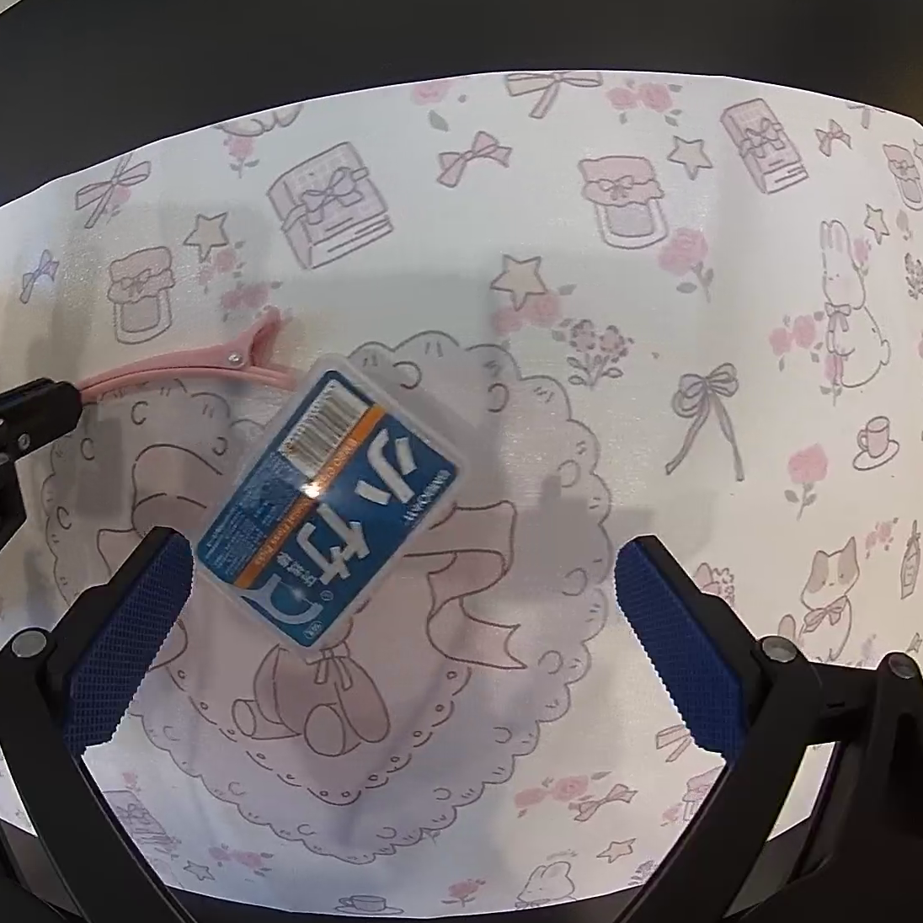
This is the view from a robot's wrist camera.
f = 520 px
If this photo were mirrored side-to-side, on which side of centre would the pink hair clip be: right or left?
right
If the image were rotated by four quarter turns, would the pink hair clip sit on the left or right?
left
